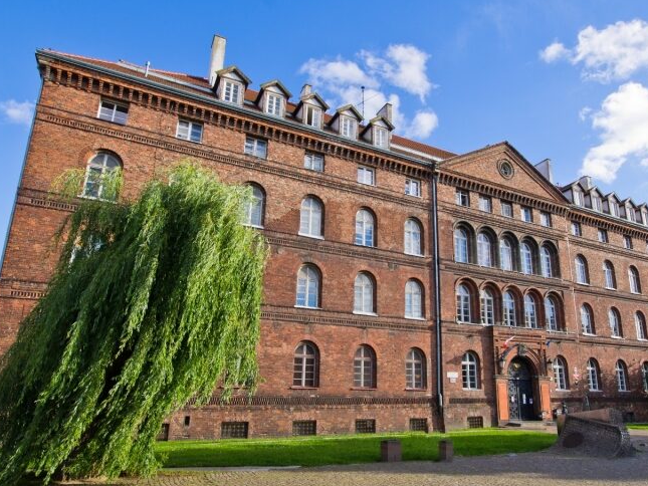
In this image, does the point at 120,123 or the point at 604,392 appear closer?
the point at 120,123

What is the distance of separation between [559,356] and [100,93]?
2567cm

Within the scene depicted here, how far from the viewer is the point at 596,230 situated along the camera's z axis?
29.9m

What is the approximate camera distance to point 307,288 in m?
20.8

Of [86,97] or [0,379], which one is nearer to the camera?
[0,379]

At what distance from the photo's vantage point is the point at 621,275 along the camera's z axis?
97.0ft

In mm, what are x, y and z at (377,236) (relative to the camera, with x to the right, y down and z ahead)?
(2638, -296, 22826)

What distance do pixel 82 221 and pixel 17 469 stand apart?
4.79m

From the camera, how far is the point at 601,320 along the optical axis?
27703 mm

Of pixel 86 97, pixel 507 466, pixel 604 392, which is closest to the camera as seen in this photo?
pixel 507 466

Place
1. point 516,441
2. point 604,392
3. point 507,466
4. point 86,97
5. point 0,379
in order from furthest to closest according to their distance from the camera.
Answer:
point 604,392
point 86,97
point 516,441
point 507,466
point 0,379

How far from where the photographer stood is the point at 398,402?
20.7 m

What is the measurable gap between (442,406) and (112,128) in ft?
59.7

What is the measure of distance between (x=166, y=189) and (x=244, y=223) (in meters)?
1.82

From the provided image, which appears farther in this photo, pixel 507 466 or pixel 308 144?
pixel 308 144

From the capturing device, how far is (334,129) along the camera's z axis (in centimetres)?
2388

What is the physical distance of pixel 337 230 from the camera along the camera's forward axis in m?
21.9

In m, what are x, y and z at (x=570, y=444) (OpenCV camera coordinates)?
(8.13, 6.64, 14.63)

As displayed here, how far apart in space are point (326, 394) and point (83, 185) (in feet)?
40.9

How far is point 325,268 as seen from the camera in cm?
2111

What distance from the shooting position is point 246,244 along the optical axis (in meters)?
10.7

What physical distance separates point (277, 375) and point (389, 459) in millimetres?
7519

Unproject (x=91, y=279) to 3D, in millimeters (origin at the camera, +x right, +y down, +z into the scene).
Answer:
(-4294, 707, 9388)
